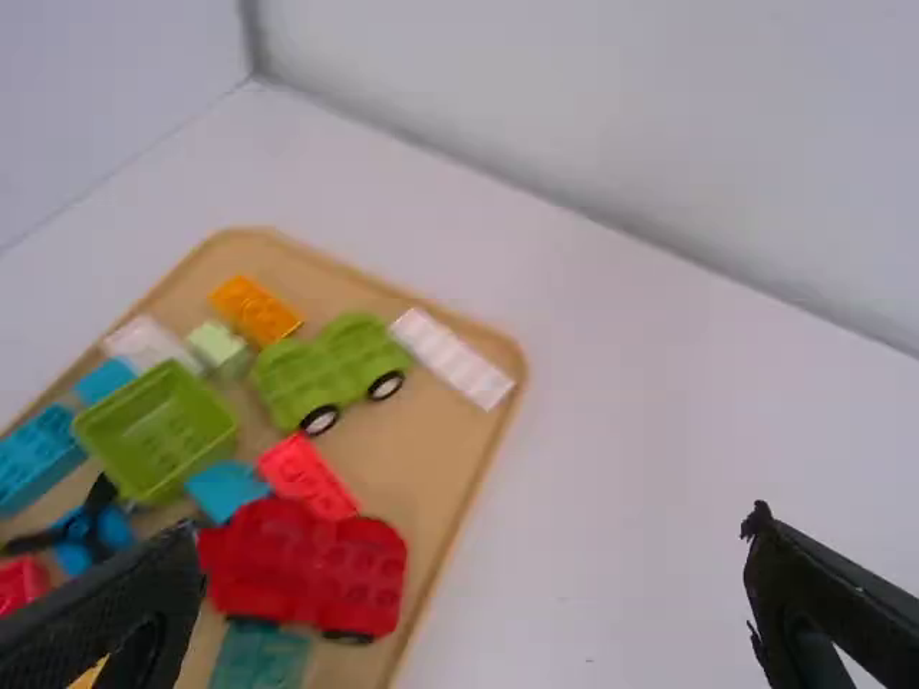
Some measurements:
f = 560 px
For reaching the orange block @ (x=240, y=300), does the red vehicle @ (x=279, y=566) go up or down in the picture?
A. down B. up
B
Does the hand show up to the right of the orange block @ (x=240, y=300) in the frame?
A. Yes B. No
A
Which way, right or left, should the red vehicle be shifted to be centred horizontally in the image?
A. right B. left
A
